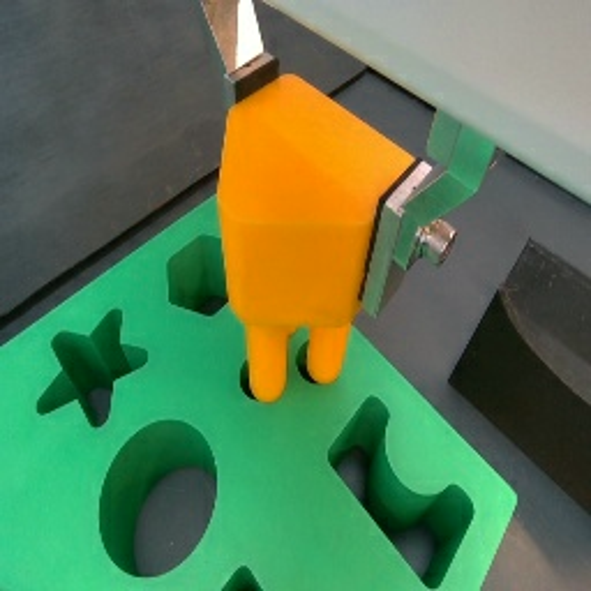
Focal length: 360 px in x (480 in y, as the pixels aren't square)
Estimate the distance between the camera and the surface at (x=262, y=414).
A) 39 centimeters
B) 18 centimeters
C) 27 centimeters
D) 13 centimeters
B) 18 centimeters

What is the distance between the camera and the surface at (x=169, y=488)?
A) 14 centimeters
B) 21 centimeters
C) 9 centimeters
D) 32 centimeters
B) 21 centimeters

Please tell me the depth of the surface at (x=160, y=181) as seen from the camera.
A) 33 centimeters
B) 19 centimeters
A) 33 centimeters

